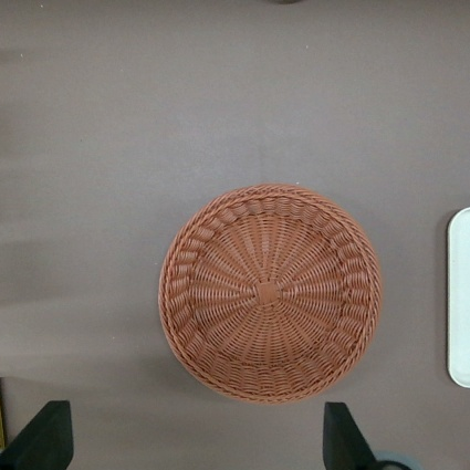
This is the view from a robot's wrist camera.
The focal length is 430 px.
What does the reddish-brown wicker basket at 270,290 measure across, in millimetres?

287 millimetres

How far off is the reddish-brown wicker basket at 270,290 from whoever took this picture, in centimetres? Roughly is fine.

60 centimetres

